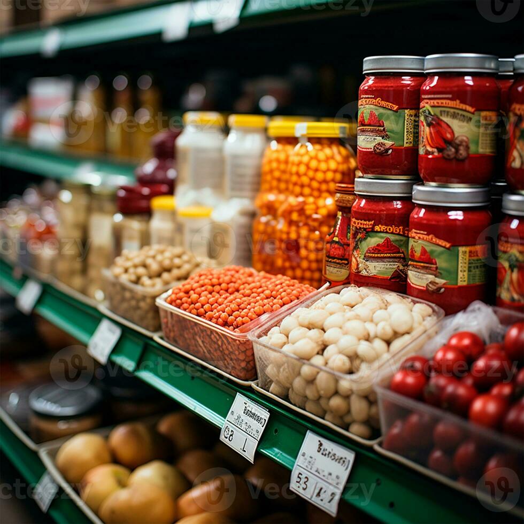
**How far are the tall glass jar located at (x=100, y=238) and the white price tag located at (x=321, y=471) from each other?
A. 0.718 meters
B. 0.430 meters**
A

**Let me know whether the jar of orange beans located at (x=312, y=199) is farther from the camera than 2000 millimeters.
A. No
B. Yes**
A

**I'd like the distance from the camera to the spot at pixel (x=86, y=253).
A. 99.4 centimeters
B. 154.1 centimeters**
B

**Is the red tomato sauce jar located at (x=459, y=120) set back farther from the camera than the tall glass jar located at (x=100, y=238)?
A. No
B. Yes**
A

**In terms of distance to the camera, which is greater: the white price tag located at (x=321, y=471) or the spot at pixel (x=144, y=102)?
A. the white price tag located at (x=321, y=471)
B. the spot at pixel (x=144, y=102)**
B

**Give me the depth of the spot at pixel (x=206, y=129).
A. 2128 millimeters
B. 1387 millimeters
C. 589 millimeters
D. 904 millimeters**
B

